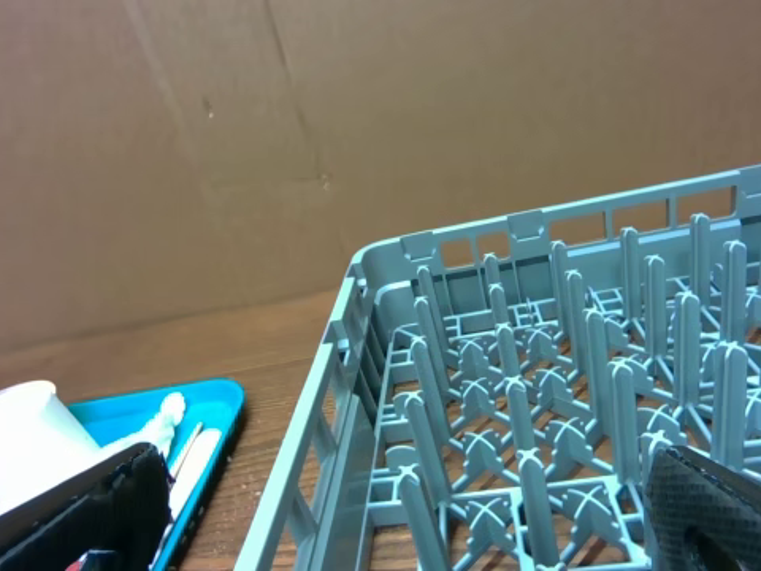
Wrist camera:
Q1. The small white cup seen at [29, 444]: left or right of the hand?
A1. Left.

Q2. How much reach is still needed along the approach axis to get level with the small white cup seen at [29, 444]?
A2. 19.9 cm.

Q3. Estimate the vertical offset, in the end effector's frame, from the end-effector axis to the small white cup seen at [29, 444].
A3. Down 17.5 cm.

